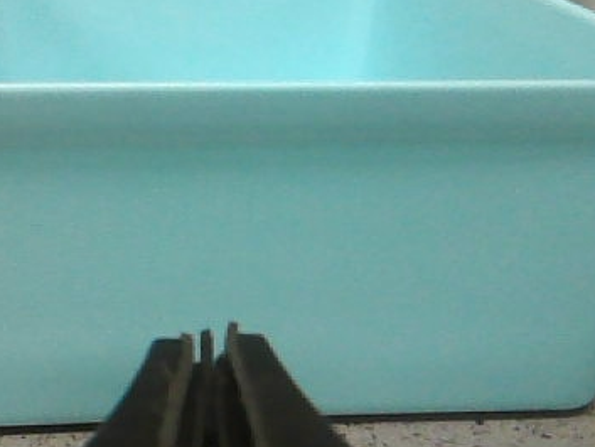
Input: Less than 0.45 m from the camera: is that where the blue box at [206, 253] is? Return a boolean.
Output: True
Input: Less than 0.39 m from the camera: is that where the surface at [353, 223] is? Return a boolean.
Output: True
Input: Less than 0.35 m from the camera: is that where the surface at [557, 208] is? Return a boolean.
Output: True
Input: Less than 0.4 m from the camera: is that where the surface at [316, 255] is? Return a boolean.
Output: True
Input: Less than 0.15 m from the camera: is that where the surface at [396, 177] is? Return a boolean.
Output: False
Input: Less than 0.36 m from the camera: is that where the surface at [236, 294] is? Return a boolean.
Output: True
